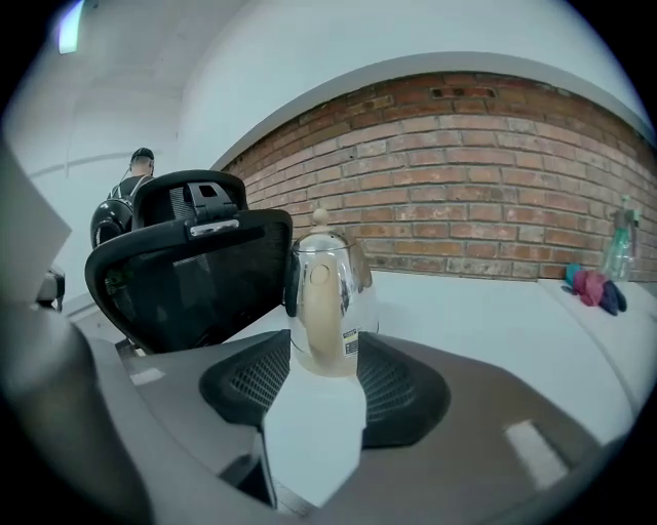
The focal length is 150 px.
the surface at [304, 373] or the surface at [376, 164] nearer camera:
the surface at [304, 373]
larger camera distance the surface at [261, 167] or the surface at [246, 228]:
the surface at [261, 167]
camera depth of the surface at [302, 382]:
0.208m
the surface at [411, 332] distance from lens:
0.274m
